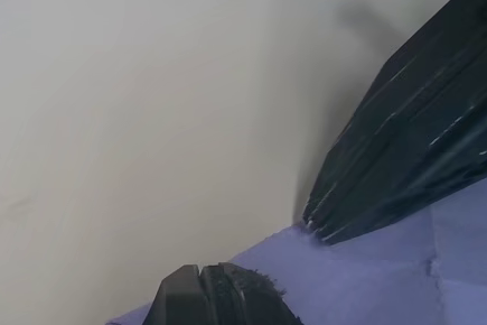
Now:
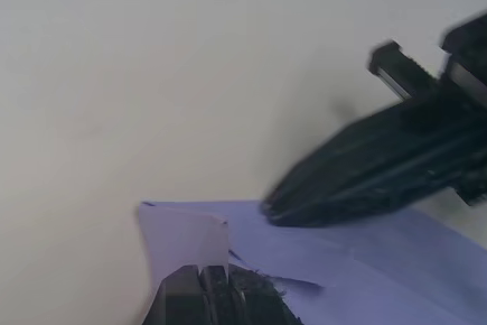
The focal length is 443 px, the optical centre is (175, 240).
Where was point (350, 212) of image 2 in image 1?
moved
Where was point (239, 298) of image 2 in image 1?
on the gripper
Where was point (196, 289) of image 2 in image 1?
on the gripper
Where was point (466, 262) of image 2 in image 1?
out of view
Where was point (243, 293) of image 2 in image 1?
on the gripper
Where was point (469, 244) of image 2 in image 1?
out of view
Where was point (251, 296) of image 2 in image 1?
on the gripper
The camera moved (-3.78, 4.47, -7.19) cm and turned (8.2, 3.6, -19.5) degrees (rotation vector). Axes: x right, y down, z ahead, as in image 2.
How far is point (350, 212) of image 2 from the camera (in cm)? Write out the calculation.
Same point in image 1: it moved, so can't triangulate
Estimated depth ≈ 12.2 cm
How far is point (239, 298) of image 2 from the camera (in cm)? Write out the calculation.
Same point in image 1: it moves with the camera, so can't triangulate
Estimated depth ≈ 7.2 cm
